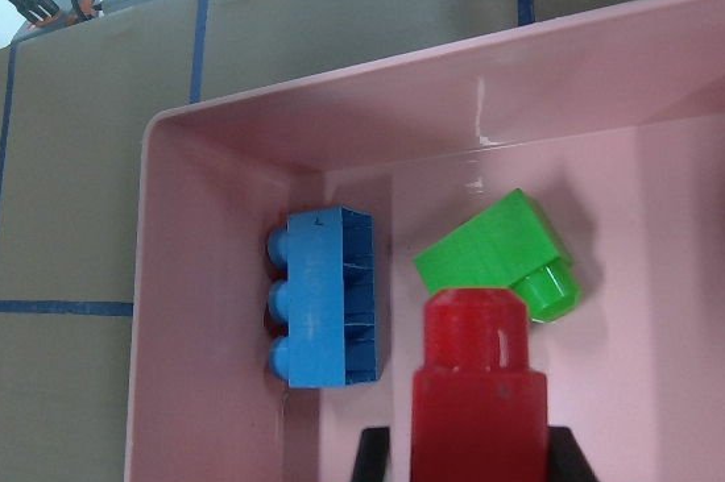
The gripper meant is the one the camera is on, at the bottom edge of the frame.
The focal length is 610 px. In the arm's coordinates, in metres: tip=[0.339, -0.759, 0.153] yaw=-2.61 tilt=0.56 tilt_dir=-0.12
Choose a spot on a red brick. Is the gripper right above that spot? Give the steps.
Red brick: pixel (476, 412)
Where the gripper would land: (464, 462)
Error right in the image ≈ 0.013 m
Error up in the image ≈ 0.013 m
Image right, in the arm's axes = (cos(yaw), sin(yaw)) = (cos(-2.61), sin(-2.61)) = (-0.862, -0.507)
Image up, in the arm's axes = (-sin(yaw), cos(yaw)) = (0.507, -0.862)
Move = error right × image right + error up × image up = 0.013 × (-0.862, -0.507) + 0.013 × (0.507, -0.862) = (-0.005, -0.018) m
Target = tip + move = (0.339, -0.759) + (-0.005, -0.018) = (0.334, -0.777) m
Distance to move = √((-0.005)² + (-0.018)²) = 0.019 m
Lined up (within 0.02 m)? 0.019 < 0.02, so yes
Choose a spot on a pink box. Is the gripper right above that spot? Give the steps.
Pink box: pixel (629, 71)
Where the gripper would land: (464, 462)
Error right in the image ≈ 0.042 m
Error up in the image ≈ 0.138 m
Image right, in the arm's axes = (cos(yaw), sin(yaw)) = (cos(-2.61), sin(-2.61)) = (-0.862, -0.507)
Image up, in the arm's axes = (-sin(yaw), cos(yaw)) = (0.507, -0.862)
Move = error right × image right + error up × image up = 0.042 × (-0.862, -0.507) + 0.138 × (0.507, -0.862) = (0.034, -0.140) m
Target = tip + move = (0.339, -0.759) + (0.034, -0.140) = (0.373, -0.899) m
Distance to move = √(0.034² + (-0.140)²) = 0.144 m
Lined up (within 0.02 m)? 0.144 ≥ 0.02, so no
